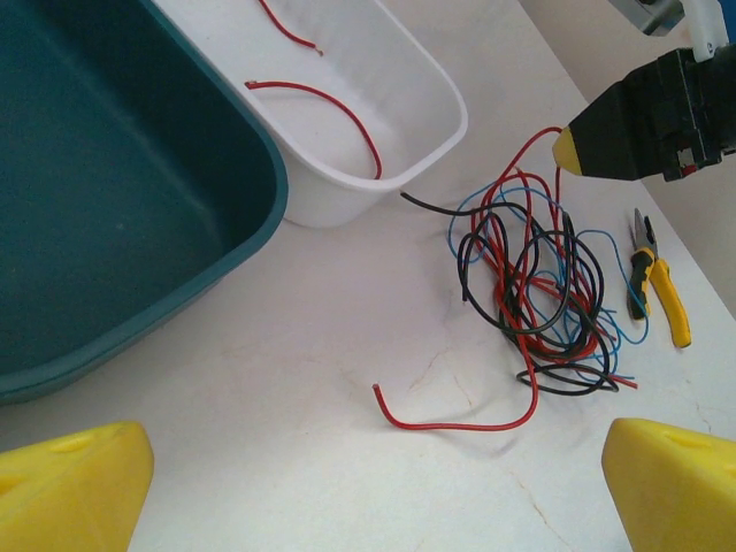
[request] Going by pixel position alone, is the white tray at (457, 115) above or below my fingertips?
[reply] above
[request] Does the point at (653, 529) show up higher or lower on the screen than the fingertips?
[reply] lower
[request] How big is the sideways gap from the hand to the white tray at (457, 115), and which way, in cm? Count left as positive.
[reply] -5.7
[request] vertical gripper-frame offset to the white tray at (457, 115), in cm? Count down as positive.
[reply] -3.7
